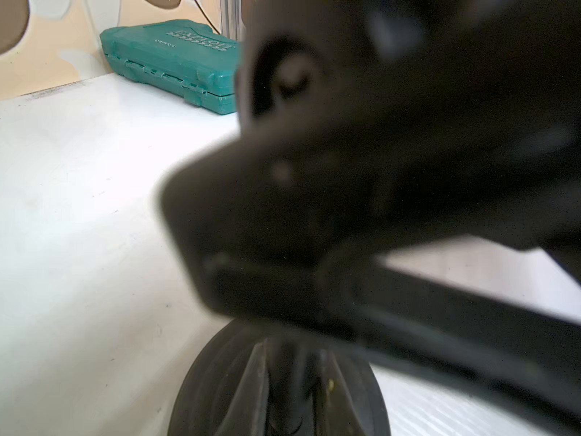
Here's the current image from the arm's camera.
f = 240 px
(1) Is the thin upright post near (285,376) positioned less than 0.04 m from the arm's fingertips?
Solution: yes
